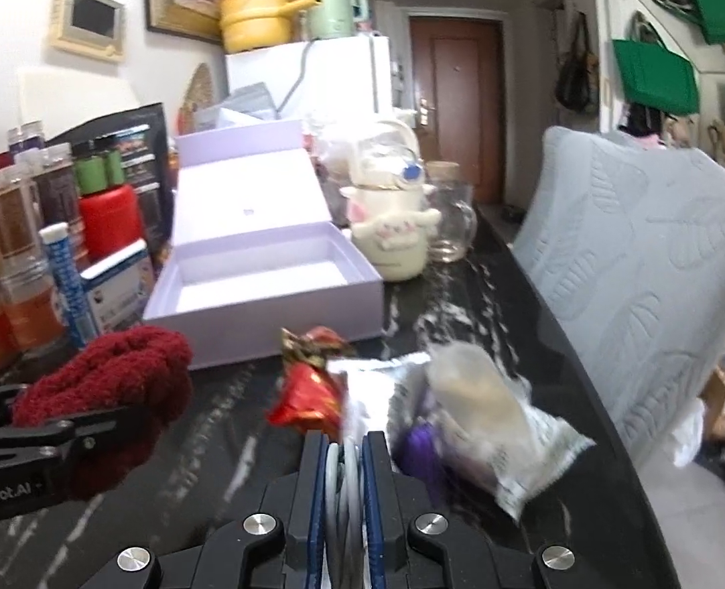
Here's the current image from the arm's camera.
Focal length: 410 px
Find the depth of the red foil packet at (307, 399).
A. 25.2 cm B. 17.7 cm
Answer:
A
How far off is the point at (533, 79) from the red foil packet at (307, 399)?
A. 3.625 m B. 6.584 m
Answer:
A
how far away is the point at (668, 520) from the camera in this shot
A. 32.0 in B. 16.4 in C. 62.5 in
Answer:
A
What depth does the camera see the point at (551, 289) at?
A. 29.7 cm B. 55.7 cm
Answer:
B
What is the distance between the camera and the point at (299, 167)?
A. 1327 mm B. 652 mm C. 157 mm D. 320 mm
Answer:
B
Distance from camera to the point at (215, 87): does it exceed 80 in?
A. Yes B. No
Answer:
B
